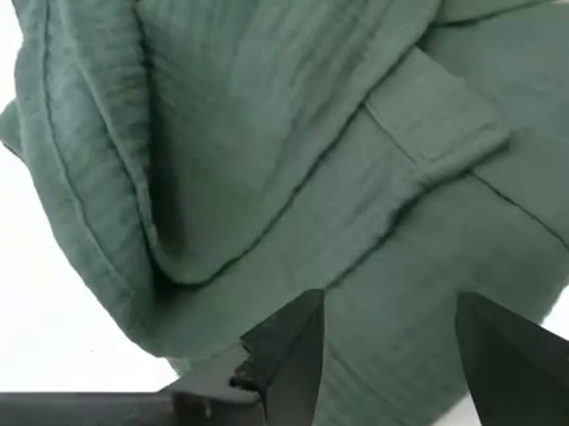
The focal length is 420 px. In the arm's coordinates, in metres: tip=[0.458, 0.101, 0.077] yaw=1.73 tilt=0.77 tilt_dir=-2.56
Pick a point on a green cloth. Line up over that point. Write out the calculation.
Green cloth: pixel (396, 151)
Going straight down, the gripper lands at: (419, 324)
Gap right in the image ≈ -0.003 m
Gap up in the image ≈ 0.059 m
Image right, in the arm's axes = (cos(yaw), sin(yaw)) = (cos(1.73), sin(1.73)) = (-0.159, 0.987)
Image up, in the arm's axes = (-sin(yaw), cos(yaw)) = (-0.987, -0.159)
Move = gap right · image right + gap up · image up = -0.003 · (-0.159, 0.987) + 0.059 · (-0.987, -0.159) = (-0.058, -0.012) m
New position = tip + move = (0.458, 0.101) + (-0.058, -0.012) = (0.400, 0.089) m
Distance to move = √((-0.058)² + (-0.012)²) = 0.059 m
Lined up before moving (within 0.02 m)? 0.059 ≥ 0.02, so no
